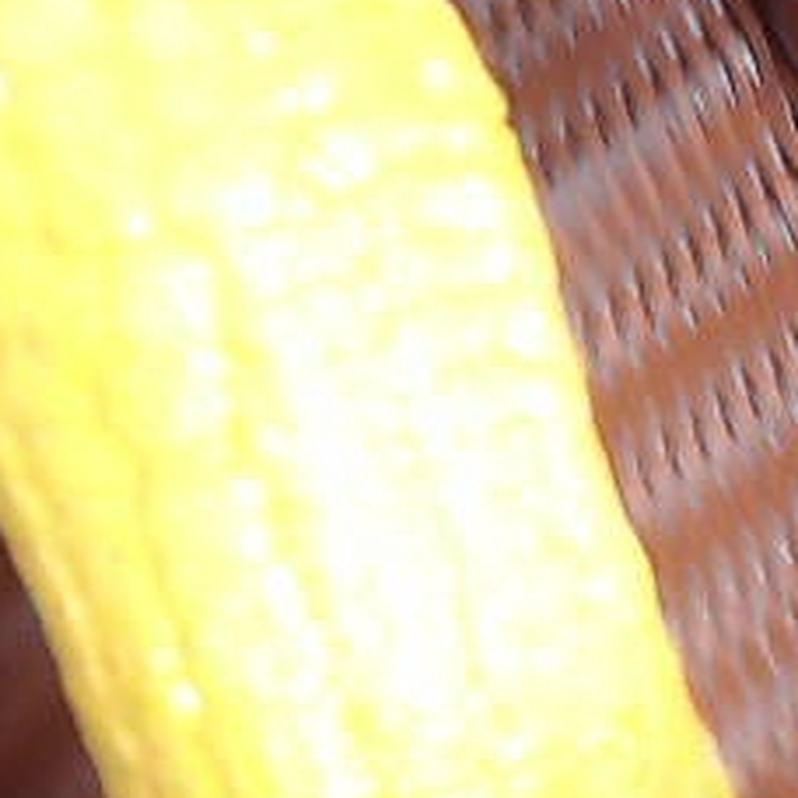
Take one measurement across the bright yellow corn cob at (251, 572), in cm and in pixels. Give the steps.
Real size ≈ 4.8 cm
Edges: (49, 640), (607, 455)
Apparent size = √((607 − 49)² + (640 − 455)²) = 588 px
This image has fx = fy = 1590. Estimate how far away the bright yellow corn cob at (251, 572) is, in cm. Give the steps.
Distance = focal length × real size / apparent size = 1590 × 4.8 / 588 = 13.0 cm
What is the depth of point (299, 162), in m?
0.118
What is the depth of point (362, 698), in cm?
12.2
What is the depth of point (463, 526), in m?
0.124
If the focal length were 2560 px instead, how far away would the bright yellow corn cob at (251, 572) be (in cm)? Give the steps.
Distance = focal length × real size / apparent size = 2560 × 4.8 / 588 = 20.9 cm
